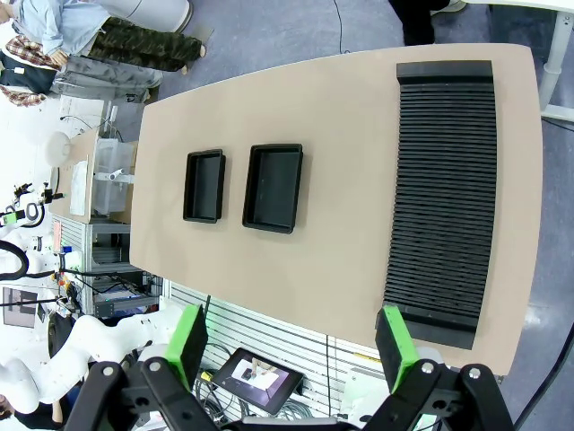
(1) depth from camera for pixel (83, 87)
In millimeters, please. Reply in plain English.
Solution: The z-distance from the camera to pixel (83, 87) is 2085 millimeters.
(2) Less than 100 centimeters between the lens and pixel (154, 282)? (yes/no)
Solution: no
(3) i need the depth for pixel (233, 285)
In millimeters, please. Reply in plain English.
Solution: The depth of pixel (233, 285) is 795 millimeters.
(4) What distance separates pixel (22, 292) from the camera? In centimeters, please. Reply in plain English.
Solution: In camera coordinates, pixel (22, 292) has a depth of 209.2 centimeters.
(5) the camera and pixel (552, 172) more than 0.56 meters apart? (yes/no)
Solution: yes
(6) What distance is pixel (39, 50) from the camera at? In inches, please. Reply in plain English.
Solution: Measured from the camera, pixel (39, 50) is 62.7 inches away.
